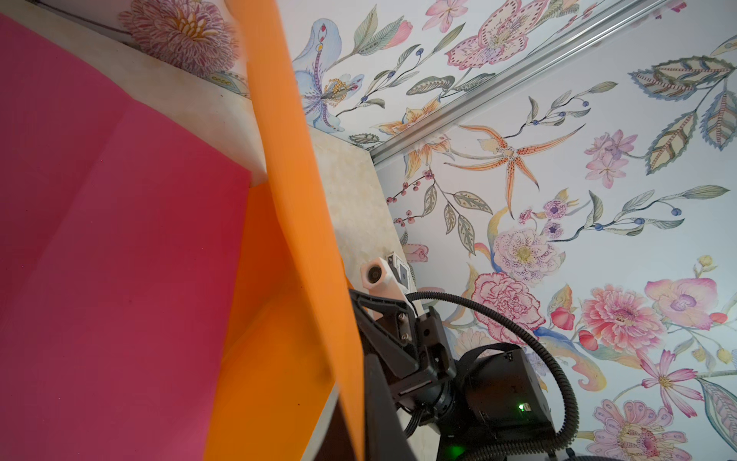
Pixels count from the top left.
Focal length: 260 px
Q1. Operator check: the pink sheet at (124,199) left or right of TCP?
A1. left

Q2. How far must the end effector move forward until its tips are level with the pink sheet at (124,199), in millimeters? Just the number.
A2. 100

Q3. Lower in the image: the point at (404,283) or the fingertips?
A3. the fingertips

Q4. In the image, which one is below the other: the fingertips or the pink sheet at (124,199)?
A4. the fingertips

